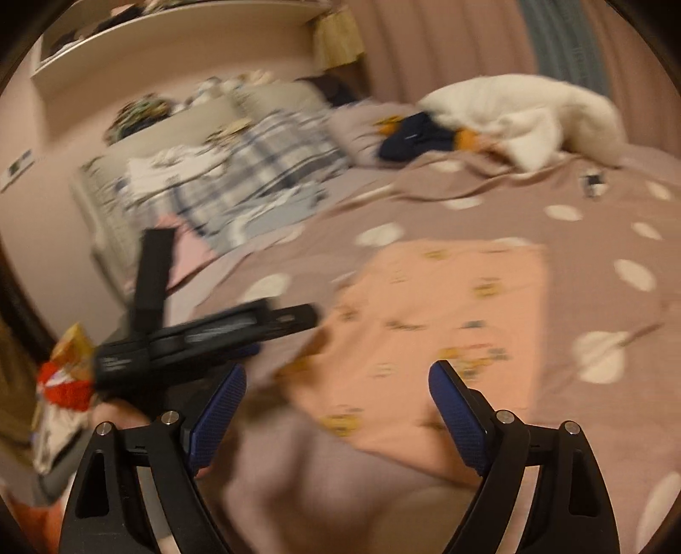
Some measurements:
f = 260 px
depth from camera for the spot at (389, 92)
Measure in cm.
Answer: Roughly 115.9 cm.
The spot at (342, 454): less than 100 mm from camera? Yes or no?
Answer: No.
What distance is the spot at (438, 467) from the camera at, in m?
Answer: Roughly 0.118 m.
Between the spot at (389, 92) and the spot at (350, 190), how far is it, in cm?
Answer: Roughly 107.0 cm.
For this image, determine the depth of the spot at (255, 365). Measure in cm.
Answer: Roughly 22.8 cm.
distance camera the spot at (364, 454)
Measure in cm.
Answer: Roughly 14.1 cm.
